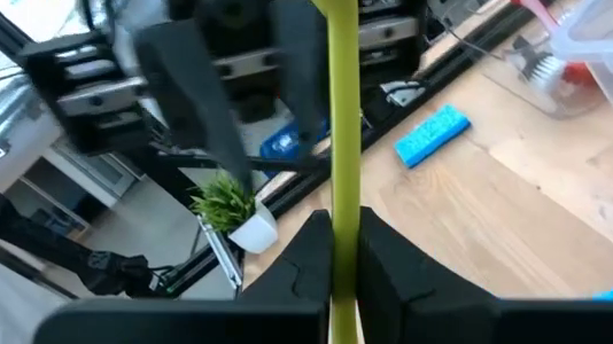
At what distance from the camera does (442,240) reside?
15.99 inches

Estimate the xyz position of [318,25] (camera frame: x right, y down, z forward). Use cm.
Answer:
(0.5, -5.9, 14.7)

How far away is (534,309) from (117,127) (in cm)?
19.3

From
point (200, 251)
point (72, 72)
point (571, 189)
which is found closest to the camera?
point (72, 72)

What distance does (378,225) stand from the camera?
0.303ft

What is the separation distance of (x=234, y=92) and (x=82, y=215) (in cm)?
573.6

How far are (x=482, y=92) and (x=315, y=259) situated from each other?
1.835 ft

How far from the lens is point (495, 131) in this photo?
46.9 centimetres

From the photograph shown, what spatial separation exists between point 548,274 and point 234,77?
0.296 meters

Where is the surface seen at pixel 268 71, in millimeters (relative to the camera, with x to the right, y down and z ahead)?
(-19, -49, 179)

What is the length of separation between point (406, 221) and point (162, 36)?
0.387 metres

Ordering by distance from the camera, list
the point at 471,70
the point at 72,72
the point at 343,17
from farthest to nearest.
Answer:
the point at 471,70 → the point at 72,72 → the point at 343,17

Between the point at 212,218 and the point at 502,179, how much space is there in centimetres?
43.1

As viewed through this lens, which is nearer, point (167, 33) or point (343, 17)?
point (343, 17)

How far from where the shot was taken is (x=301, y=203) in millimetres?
691

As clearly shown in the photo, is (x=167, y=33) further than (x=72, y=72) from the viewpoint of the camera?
No

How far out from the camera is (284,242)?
0.633 metres

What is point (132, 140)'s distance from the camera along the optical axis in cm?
18.7

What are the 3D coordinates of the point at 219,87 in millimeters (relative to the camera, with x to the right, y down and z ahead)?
(-33, -32, 138)

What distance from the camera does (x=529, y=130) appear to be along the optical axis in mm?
432

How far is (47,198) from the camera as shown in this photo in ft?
15.769

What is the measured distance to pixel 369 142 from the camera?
0.664 metres

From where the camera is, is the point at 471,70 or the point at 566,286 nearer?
the point at 566,286
